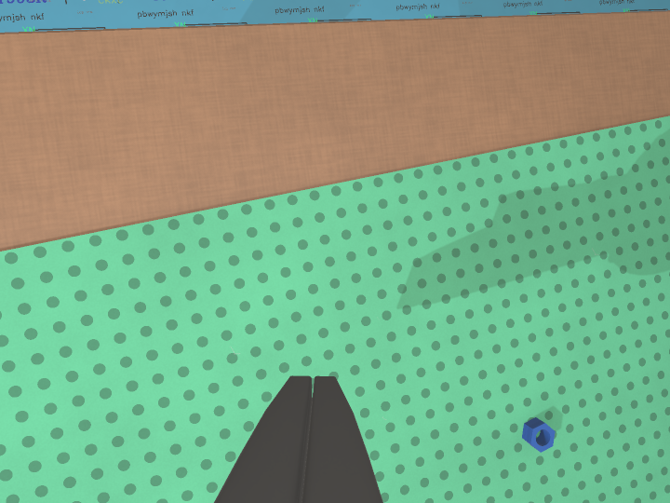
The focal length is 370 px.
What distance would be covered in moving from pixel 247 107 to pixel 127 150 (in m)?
0.055

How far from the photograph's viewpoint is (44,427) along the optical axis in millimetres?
149

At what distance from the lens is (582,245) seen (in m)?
0.197

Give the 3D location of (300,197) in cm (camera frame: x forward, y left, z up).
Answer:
(16.9, 1.6, 2.5)

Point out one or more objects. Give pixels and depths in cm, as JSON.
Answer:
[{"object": "nut", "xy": [543, 436], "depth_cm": 18.8}]

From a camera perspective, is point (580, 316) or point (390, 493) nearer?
point (390, 493)

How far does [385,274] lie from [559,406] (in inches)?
4.67

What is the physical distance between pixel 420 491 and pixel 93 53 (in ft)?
0.814

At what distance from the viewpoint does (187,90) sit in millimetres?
163

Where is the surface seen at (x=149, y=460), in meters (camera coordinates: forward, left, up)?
(0.157, 0.079, -0.089)

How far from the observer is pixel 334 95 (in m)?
0.176

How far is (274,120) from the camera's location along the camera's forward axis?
0.170 metres

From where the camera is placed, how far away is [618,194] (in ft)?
0.660

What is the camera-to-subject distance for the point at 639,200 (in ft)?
0.668

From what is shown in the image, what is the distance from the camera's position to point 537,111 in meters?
0.196

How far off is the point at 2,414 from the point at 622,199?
0.310 m

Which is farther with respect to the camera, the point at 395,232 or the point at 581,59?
the point at 581,59
